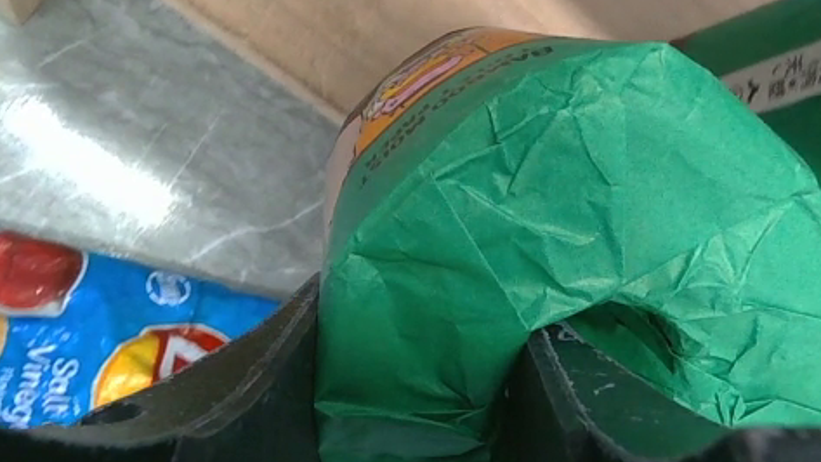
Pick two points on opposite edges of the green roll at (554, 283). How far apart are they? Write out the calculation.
Actual size: about 9.6 cm
Opposite edges: (318, 418), (791, 150)
Apparent size = sqrt((791 - 318)^2 + (418 - 150)^2) = 544 px
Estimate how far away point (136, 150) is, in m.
0.41
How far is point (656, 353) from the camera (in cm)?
13.3
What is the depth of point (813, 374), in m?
0.13
